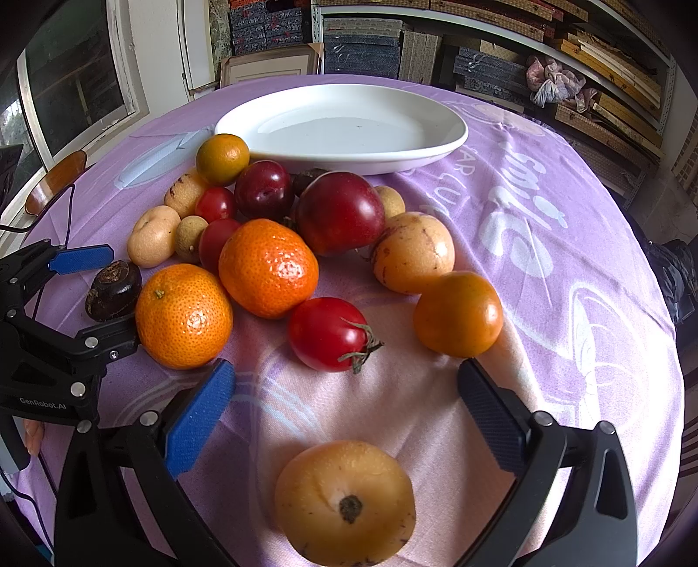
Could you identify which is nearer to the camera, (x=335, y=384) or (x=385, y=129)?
(x=335, y=384)

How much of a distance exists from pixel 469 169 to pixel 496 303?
17.6cm

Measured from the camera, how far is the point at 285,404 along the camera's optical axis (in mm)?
99

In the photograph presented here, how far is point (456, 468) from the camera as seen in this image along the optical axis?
0.288ft

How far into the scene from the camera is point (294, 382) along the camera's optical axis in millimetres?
106

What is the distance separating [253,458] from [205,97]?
0.779 m

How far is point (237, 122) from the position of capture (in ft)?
0.790

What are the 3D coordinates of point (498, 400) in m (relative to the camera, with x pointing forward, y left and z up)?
(0.075, -0.051, -0.038)

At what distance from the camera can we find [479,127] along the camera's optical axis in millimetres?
309

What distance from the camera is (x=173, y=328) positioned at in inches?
3.50

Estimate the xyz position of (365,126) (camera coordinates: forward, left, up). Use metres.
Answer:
(0.260, -0.021, 0.179)

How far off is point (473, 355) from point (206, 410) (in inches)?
4.20

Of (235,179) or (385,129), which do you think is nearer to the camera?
(235,179)

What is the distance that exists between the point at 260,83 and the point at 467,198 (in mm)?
634

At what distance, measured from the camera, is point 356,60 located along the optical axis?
993mm

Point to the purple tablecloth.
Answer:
(602, 244)

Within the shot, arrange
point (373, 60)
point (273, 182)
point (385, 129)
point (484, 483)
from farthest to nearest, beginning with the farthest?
point (373, 60), point (385, 129), point (273, 182), point (484, 483)

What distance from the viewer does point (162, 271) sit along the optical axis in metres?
0.100
